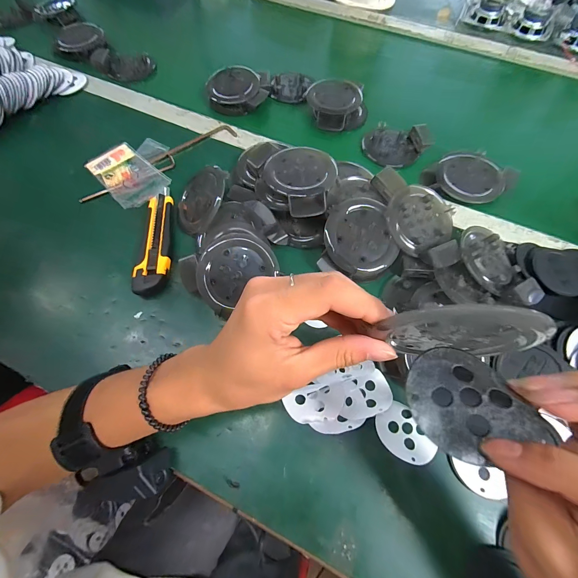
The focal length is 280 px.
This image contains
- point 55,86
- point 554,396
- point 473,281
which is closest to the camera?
point 554,396

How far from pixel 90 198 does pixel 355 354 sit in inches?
16.07

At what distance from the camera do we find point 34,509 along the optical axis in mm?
675

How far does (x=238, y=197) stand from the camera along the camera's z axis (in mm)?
369

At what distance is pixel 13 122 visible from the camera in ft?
1.431

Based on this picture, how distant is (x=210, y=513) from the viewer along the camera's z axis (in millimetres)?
347

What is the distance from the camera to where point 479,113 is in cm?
77.3

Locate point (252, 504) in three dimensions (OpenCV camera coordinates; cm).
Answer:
(-3.3, 19.6, 25.7)

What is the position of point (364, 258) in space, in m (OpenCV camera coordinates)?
(0.088, -0.036, 0.330)

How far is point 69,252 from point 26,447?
23.9 cm

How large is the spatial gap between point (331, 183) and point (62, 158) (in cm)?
39.7

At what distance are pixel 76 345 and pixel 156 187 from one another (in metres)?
0.215

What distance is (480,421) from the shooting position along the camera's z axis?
0.144 meters

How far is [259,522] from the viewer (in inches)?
9.85

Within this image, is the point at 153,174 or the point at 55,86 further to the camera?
the point at 55,86

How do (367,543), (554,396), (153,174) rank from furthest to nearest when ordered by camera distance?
(153,174)
(367,543)
(554,396)

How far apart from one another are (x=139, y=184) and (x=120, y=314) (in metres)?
0.182

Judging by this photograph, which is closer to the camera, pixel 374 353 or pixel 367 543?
pixel 374 353

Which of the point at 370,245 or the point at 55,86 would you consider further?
the point at 55,86

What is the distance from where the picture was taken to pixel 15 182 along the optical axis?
368 mm

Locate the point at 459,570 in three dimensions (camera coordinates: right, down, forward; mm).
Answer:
(145, 239, 241)

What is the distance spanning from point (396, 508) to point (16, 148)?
66.1cm

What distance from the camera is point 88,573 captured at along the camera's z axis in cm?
33.1
